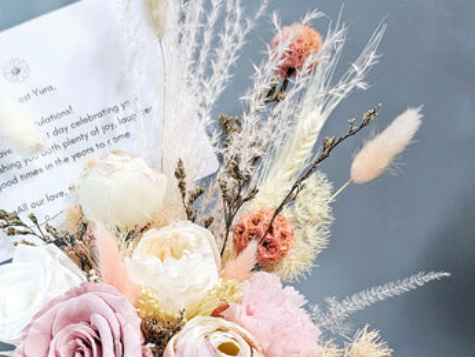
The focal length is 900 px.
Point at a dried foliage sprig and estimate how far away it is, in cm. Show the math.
Location: (315, 106)
Endpoints: (262, 203), (380, 26)
Apparent size = sqrt((380 - 262)^2 + (203 - 26)^2) = 213 px
Actual size ≈ 8.7 cm
Distance = focal length * actual size / apparent size = 900 * 8.7 / 213 = 36.8 cm
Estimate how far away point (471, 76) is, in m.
0.449
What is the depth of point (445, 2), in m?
0.436
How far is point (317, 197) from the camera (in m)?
0.374
